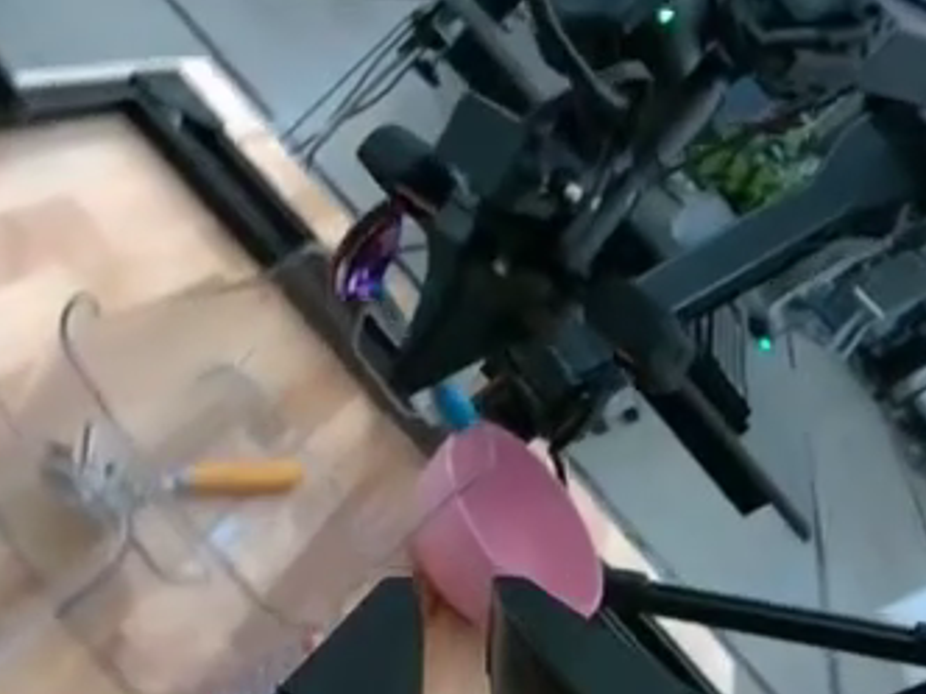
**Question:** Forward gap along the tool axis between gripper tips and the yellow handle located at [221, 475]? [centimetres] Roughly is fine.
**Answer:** I'd say 39 centimetres.

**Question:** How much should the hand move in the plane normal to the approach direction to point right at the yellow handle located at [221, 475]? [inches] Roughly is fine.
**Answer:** The gripper should go 4 inches left and 5 inches down.

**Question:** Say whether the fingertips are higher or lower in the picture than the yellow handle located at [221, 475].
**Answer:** The fingertips are lower in the picture.

